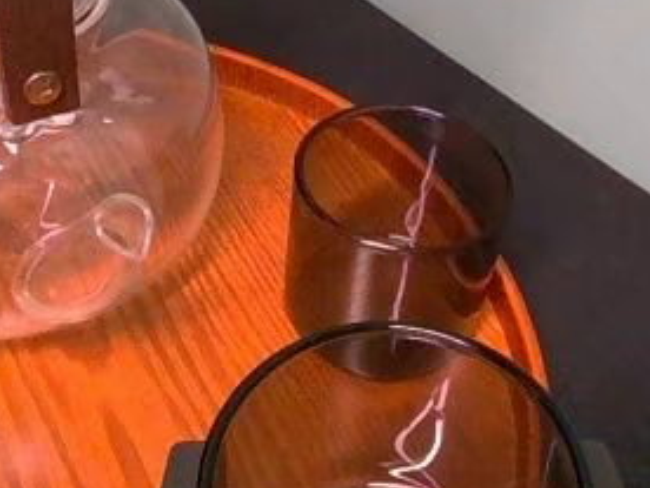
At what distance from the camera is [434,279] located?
0.27 m

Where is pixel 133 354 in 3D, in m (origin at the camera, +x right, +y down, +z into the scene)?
(-0.059, 0.034, 0.293)

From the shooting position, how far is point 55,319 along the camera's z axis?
0.882ft

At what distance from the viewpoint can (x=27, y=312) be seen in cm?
26.5

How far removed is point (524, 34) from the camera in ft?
1.35

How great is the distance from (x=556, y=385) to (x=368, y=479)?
12.0 centimetres

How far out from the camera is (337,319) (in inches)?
11.24

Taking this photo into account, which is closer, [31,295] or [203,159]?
[31,295]

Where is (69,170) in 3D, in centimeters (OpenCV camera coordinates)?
(-6.9, -2.0, 25.1)

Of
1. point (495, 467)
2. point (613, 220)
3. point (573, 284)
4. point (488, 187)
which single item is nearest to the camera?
point (495, 467)

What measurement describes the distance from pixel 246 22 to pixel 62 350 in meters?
0.21

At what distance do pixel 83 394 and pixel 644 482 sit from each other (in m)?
0.17

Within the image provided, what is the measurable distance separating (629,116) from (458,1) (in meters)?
0.10

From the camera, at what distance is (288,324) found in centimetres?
30.7

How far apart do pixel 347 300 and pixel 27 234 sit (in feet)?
0.30

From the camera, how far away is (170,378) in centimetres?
28.8

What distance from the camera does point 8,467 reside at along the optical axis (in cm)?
26.2

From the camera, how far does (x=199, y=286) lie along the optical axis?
316mm

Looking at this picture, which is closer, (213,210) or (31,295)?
(31,295)

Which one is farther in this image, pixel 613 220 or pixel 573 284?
pixel 613 220

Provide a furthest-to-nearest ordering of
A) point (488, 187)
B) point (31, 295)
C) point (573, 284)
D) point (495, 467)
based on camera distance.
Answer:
point (573, 284)
point (488, 187)
point (31, 295)
point (495, 467)

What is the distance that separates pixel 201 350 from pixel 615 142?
20.7 cm

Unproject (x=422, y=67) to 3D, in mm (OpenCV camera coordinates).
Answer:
(46, -84, 434)
